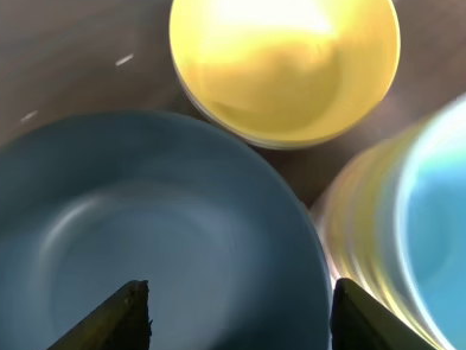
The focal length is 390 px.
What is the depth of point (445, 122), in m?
0.100
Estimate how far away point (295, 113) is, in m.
0.227
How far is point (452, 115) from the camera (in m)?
0.101
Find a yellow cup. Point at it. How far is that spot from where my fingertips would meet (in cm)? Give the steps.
Where the fingertips would meet: pixel (227, 299), depth ≈ 9.5 cm
Yellow cup: pixel (285, 36), depth ≈ 23.2 cm
Ahead = object depth - fingertip depth = 23.2 - 9.5 = 13.7 cm
Right of the fingertips ≈ 3.3 cm
Down from the fingertips ≈ -11.1 cm
Straight-line distance = √(ahead² + right² + down²) = √(13.7² + 3.3² + (-11.1)²) = 17.9 cm
